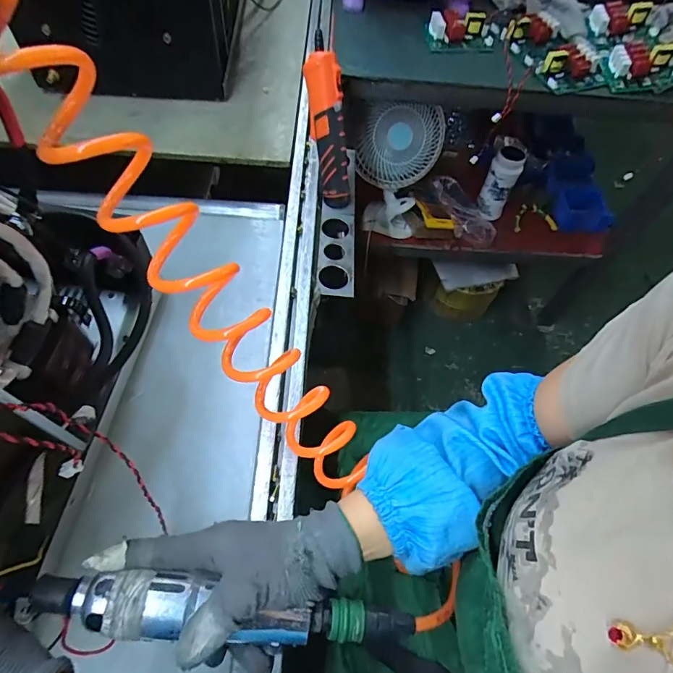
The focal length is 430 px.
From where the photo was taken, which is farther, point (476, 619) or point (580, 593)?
point (476, 619)

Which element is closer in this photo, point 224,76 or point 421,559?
point 421,559

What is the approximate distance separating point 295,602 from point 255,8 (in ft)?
3.105

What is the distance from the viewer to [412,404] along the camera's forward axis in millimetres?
1213

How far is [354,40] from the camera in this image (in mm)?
722

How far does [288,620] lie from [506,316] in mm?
1266

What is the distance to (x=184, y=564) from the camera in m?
0.297

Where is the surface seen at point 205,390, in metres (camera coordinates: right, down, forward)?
(-0.141, 0.058, 0.459)

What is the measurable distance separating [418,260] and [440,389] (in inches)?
15.19

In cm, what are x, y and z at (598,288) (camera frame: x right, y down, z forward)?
(89.6, -16.4, 145.9)

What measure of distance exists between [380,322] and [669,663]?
41.45 inches

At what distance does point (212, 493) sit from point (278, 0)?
3.076 feet

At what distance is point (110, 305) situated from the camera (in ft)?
1.634

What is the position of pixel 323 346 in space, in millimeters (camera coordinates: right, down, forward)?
(-34, 28, 1132)

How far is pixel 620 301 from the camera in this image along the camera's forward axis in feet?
4.926

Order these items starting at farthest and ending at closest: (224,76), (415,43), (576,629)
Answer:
(415,43) > (224,76) > (576,629)

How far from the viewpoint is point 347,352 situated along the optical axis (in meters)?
1.169

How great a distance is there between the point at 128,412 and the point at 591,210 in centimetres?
119.7

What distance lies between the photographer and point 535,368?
1304 millimetres

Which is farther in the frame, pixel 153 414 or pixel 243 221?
pixel 243 221

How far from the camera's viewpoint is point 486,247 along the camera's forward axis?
3.495 feet

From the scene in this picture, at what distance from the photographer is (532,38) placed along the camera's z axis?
30.34 inches

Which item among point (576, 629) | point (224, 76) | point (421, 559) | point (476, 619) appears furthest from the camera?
point (224, 76)
